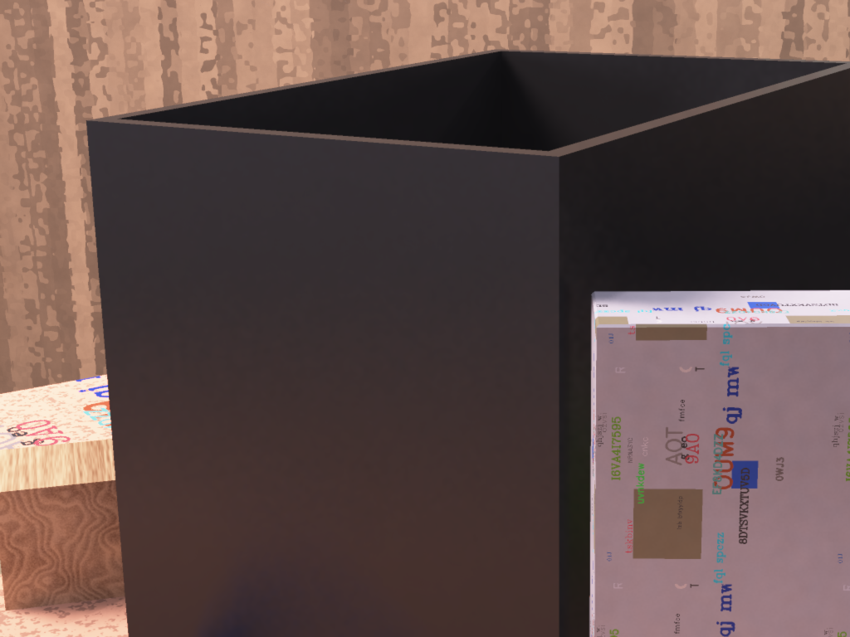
Estimate the real-world distance between the spot at pixel column 778, row 275 and the block @ column 59, row 525.
A. 4.6 inches B. 7.7 inches C. 2.8 inches D. 12.9 inches
Answer: D
Need the closer of the spot at pixel column 652, row 279 and the block @ column 59, row 525 to the camera.
A. the spot at pixel column 652, row 279 B. the block @ column 59, row 525
Answer: A
Compared with the spot at pixel column 821, row 206, is the spot at pixel column 515, row 570 closer to the camera?
A. Yes B. No
Answer: A
How far does the spot at pixel column 524, row 555 lie from the point of view of this shot?
A. 19.8 inches B. 13.0 inches
Answer: A
What's the depth of the spot at pixel column 778, row 275 in this frame?
A. 44.0 inches B. 77.2 inches C. 135.7 inches D. 25.0 inches
Answer: D
how far the spot at pixel column 524, row 555 from the spot at pixel column 515, row 570
[inches]
Answer: 0.3 inches
The spot at pixel column 802, row 284 — depth?
A. 100.8 inches B. 51.3 inches C. 26.1 inches D. 13.3 inches
Answer: C
Find the distance between the spot at pixel column 734, row 8 and the camera.
A. 115.7 inches B. 232.1 inches
Answer: A
